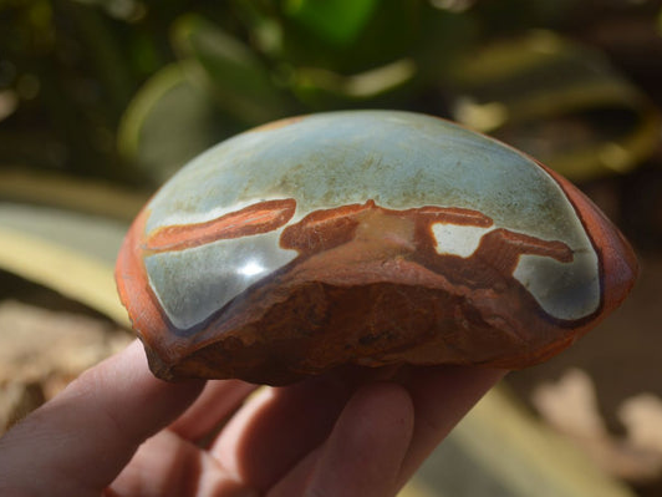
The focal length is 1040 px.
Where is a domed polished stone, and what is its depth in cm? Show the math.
Position in the image: (363, 253)
Edge pixels: (117, 264), (629, 246)
Apparent size = √((629 - 117)² + (264 - 246)²) = 512 px
Physical size ≈ 10.0 cm
Depth = focal length · physical size / apparent size = 1040 · 10.0 / 512 = 20.3 cm
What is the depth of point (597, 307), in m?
0.205
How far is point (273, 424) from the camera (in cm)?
25.1
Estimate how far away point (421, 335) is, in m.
0.204
